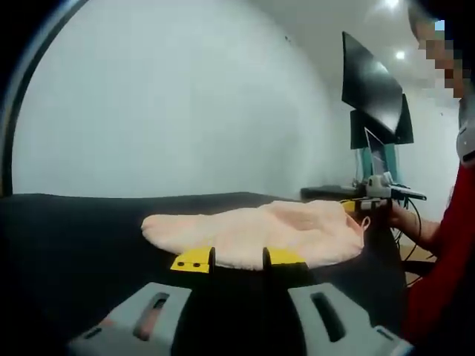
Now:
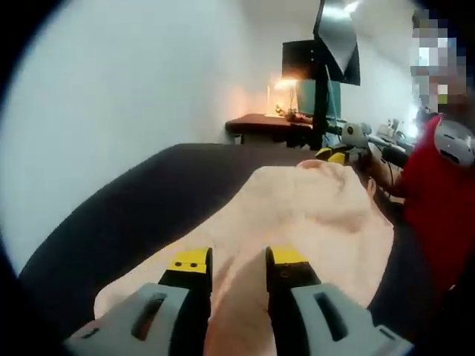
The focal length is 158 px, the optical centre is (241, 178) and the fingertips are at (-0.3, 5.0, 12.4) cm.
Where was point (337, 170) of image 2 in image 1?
[327, 202]
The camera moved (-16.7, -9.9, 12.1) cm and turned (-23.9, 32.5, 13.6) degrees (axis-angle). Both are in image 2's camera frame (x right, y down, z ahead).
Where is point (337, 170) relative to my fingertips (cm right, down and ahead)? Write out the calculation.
Same point in image 1: (327, 202)
Lens distortion: significant, but it mostly cancels in the depth
Corrected for the turn = (327, 202) rotated by (23.9, -32.5, -13.6) degrees = (226, 126)
Shift in x = 226 − 337 = -111 px
Pixels from centre = 226 − 241 = -15 px
Depth = (focal length × move right − pixels from centre × move ahead) / shift = (158 × (-16.7) − (-15) × 12.1) / (-111) = (-2638.6 − (-181.5)) / (-111) = -2457.1 / (-111) = 22.1 cm
Right of the camera ≈ 15.4 cm
Down from the camera ≈ -1.3 cm
Offset = (right, down, depth) − fingertips = (15.4, -1.3, 22.1) − (-0.3, 5.0, 12.4) = (15.7, -6.3, 9.7) cm
Would the fingertips close on that exact spot? no
